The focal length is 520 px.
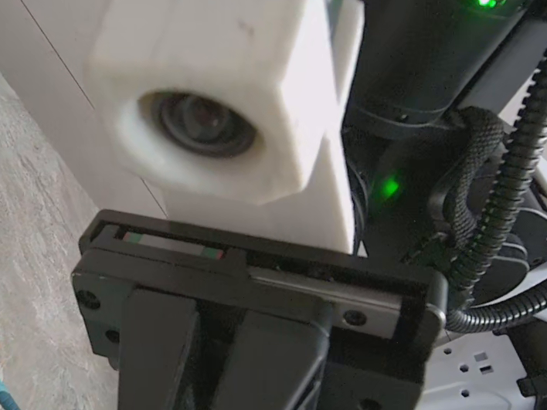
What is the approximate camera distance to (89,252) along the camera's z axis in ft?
0.47

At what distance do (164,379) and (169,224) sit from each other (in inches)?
1.75

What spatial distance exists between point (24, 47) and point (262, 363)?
617 mm

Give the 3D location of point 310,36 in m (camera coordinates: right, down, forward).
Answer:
(0.004, -0.021, 0.079)

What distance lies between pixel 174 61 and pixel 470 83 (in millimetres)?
146

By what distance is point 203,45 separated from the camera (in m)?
0.07

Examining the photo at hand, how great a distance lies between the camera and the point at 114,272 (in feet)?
0.45

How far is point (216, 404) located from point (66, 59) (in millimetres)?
601

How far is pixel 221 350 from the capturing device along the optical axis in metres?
0.14

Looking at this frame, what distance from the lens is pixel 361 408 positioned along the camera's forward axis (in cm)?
14.9

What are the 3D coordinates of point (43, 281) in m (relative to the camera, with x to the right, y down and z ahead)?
(-0.224, 0.068, 0.468)

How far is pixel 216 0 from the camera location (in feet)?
0.25

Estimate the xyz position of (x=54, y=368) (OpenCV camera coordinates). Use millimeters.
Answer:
(-198, 137, 425)

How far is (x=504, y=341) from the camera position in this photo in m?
0.42

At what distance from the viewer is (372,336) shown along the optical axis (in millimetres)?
143

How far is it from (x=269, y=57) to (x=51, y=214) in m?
0.52

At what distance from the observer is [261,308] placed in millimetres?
131
